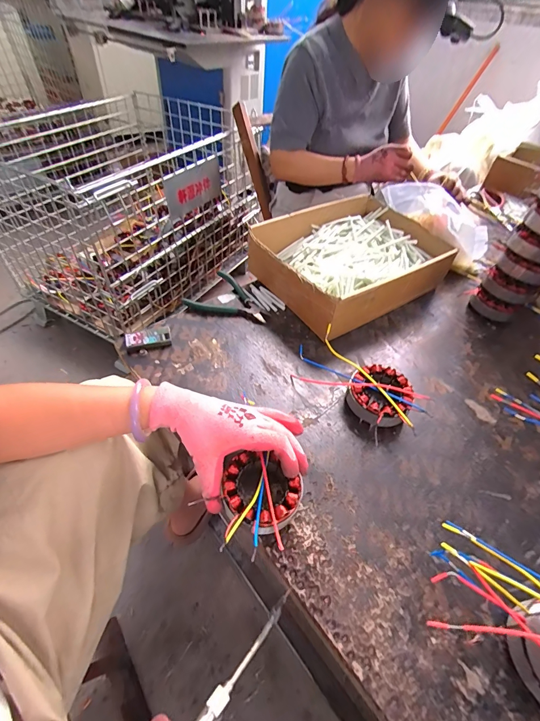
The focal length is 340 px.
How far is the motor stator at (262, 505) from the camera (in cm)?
37.2
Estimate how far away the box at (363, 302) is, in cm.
65.6
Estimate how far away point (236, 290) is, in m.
0.61
